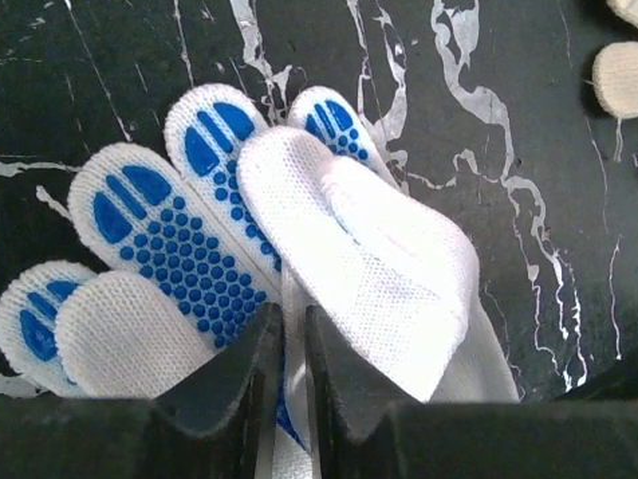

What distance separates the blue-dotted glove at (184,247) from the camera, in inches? Approximately 5.2 inches
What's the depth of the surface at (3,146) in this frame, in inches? Approximately 4.5 inches
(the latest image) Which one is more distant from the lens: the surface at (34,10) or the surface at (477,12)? The surface at (477,12)
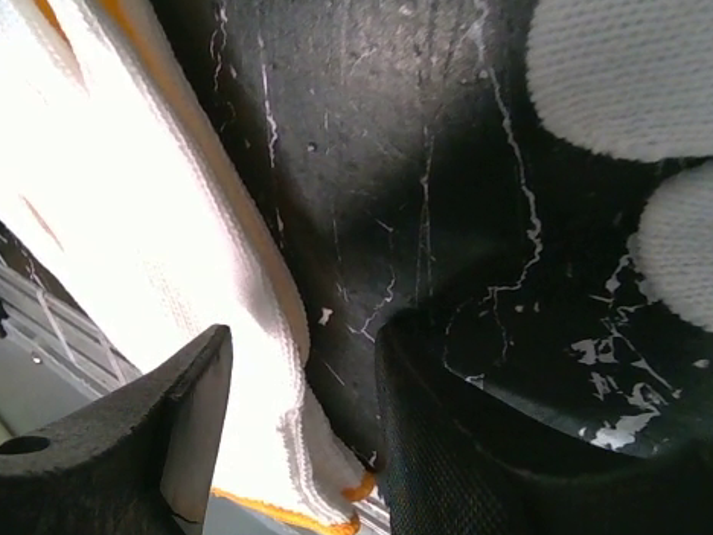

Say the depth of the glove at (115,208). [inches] Approximately 6.7 inches
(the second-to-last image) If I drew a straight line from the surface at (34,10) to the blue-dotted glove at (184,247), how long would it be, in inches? Approximately 2.5 inches
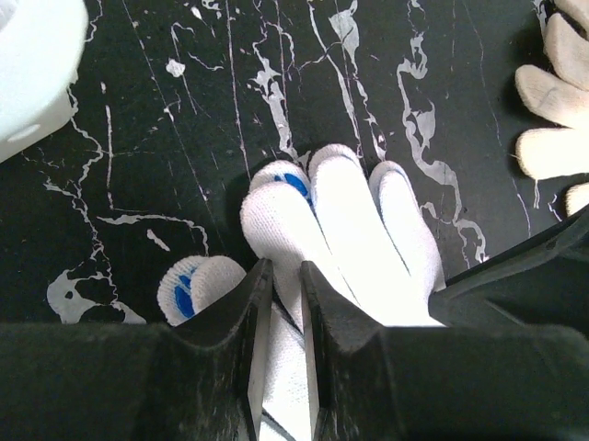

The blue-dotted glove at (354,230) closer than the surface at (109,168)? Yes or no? No
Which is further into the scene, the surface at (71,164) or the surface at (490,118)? The surface at (490,118)
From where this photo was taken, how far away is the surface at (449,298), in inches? Approximately 6.5 inches
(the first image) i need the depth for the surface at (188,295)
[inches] Approximately 5.3 inches
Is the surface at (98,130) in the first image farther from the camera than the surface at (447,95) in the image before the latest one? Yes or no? Yes
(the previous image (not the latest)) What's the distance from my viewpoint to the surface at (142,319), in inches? Approximately 7.8 inches
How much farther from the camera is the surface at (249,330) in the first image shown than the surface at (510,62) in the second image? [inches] 1.1 inches
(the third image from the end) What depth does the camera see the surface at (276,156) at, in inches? Approximately 5.4 inches
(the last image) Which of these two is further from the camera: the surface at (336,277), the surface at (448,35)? The surface at (448,35)
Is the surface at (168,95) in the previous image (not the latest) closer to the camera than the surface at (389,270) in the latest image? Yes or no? Yes
